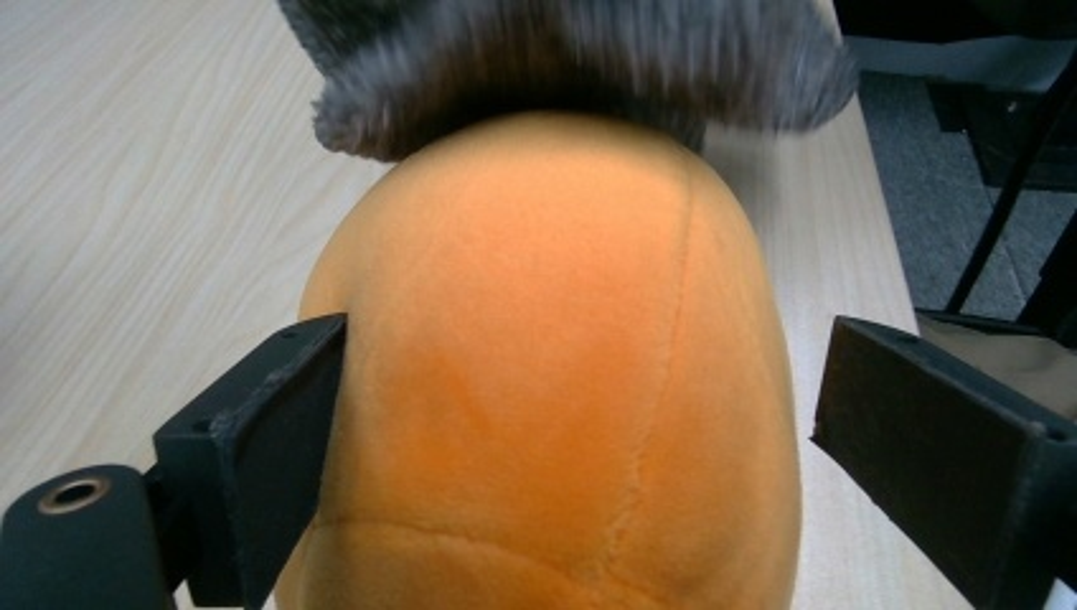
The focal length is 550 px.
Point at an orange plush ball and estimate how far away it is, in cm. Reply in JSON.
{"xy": [562, 461], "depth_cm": 6.7}
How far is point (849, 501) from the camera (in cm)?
16.3
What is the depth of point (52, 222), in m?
0.265
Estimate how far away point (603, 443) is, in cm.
6.7
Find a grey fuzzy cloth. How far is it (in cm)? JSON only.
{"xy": [433, 64], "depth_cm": 10.5}
